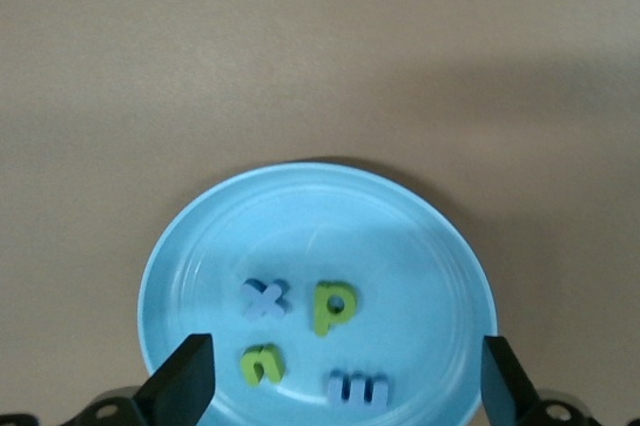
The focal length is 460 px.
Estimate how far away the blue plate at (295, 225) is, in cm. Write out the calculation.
True span ≈ 19.6 cm
Edge pixels: (139, 314), (494, 314)
Span in pixels = 494 - 139 = 355 px
Depth = focal length * true span / span in pixels = 460 * 19.6 / 355 = 25.4 cm
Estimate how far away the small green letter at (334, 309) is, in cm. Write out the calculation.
True span ≈ 2.3 cm
Edge pixels: (315, 309), (355, 309)
Span in pixels = 355 - 315 = 40 px
Depth = focal length * true span / span in pixels = 460 * 2.3 / 40 = 26.4 cm
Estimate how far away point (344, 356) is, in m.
0.277
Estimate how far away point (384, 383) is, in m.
0.275
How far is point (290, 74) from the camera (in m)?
0.245
